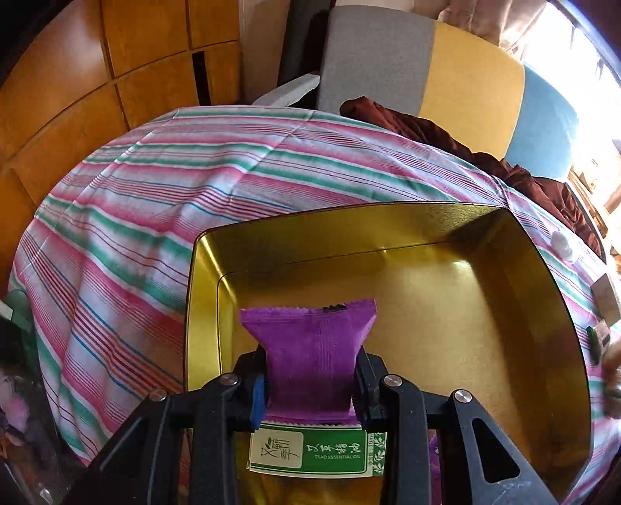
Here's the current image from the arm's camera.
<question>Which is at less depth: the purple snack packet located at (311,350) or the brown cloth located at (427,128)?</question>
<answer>purple snack packet</answer>
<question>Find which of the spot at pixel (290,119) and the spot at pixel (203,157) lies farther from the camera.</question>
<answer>spot at pixel (290,119)</answer>
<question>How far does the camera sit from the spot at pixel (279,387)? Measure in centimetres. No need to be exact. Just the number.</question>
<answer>9</answer>
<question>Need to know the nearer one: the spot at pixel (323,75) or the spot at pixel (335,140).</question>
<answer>spot at pixel (335,140)</answer>
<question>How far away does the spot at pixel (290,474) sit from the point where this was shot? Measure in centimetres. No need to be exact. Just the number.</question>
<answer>8</answer>
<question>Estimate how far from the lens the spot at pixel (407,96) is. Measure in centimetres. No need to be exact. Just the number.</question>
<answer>62</answer>
